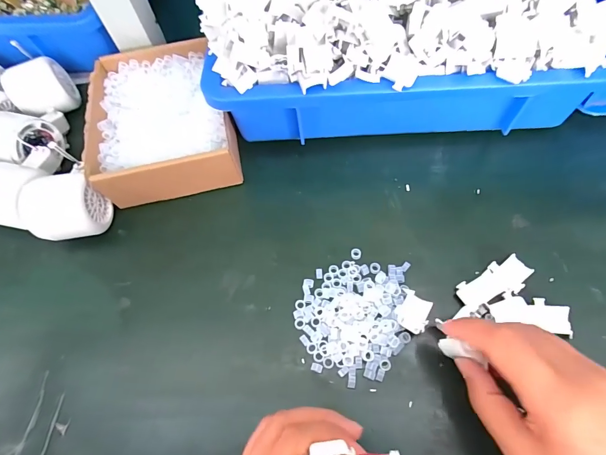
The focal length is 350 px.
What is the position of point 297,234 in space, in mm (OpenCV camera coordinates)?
(-5, 6, 330)

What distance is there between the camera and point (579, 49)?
277mm

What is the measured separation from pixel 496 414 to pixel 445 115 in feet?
0.87

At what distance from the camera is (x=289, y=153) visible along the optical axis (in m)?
0.38

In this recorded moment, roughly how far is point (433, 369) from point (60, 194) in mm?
365

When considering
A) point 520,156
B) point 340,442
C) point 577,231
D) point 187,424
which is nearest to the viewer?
point 340,442

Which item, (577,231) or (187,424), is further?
(577,231)

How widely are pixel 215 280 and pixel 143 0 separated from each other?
0.31m

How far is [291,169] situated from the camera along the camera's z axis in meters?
0.37

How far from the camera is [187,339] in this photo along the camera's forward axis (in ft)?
0.97

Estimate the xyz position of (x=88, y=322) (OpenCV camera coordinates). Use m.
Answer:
(-0.186, 0.083, 0.309)

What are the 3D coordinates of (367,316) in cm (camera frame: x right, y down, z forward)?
(5.3, 7.2, 27.9)

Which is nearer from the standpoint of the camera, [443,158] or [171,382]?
[171,382]

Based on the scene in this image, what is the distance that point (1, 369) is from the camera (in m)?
0.30

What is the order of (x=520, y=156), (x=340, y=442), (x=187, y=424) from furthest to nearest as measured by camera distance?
(x=520, y=156) → (x=187, y=424) → (x=340, y=442)

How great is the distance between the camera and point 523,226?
1.026ft

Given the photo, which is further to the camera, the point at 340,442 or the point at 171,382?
the point at 171,382

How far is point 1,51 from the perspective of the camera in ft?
1.39

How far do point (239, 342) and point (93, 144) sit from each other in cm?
23.6

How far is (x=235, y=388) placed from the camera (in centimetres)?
27.6

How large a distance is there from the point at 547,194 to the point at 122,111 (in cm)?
44.2

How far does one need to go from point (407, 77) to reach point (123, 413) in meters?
0.35

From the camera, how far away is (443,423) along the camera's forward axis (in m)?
0.25
